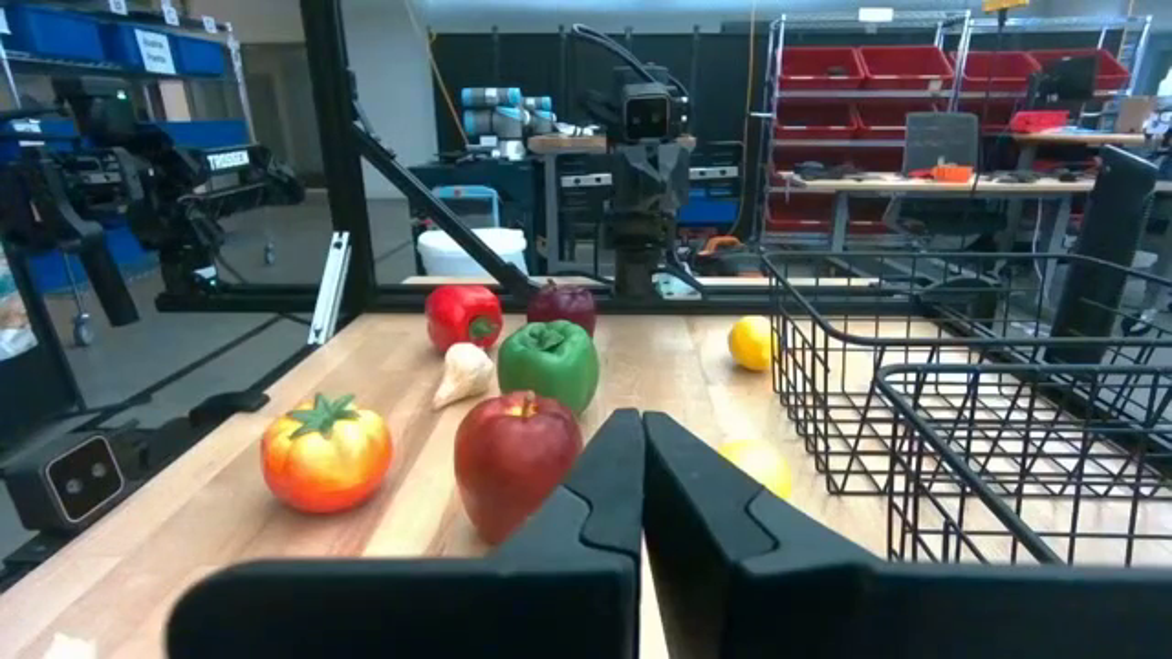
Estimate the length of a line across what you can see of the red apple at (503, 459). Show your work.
True size ≈ 7.7 cm
Endpoints: (463, 500), (560, 403)
Size in pixels = √((560 − 463)² + (500 − 403)²) = 137 px
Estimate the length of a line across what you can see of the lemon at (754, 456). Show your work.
True size ≈ 4.2 cm
Endpoints: (733, 441), (792, 485)
Size in pixels = √((792 − 733)² + (485 − 441)²) = 74 px
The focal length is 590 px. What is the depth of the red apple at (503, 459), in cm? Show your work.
Depth = focal length × true size / size in pixels = 590 × 7.7 / 137 = 33.2 cm
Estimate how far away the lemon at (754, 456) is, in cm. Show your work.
Depth = focal length × true size / size in pixels = 590 × 4.2 / 74 = 33.5 cm
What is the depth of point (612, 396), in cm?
54.1
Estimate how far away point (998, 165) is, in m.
3.546
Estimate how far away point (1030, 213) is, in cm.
341.2
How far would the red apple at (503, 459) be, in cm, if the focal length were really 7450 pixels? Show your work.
Depth = focal length × true size / size in pixels = 7450 × 7.7 / 137 = 418.7 cm
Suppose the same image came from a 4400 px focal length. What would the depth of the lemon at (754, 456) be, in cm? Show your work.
Depth = focal length × true size / size in pixels = 4400 × 4.2 / 74 = 249.7 cm
